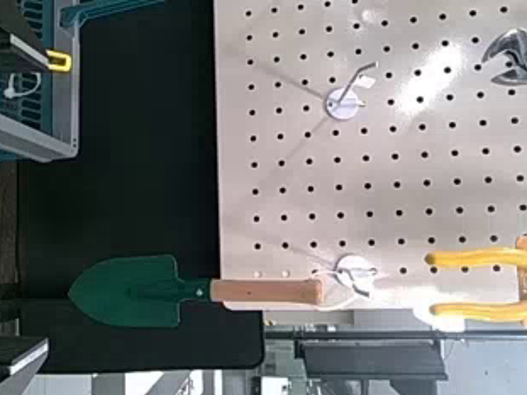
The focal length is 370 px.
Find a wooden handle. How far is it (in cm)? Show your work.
Position in the image: (239, 292)
Opposite edges: (210, 292), (322, 292)
Apparent size = 322 − 210 = 112 px
Physical size ≈ 8.8 cm
Depth = focal length × physical size / apparent size = 370 × 8.8 / 112 = 29.1 cm
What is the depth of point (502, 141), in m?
0.360
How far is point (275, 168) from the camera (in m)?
0.390
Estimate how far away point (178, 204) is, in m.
0.422
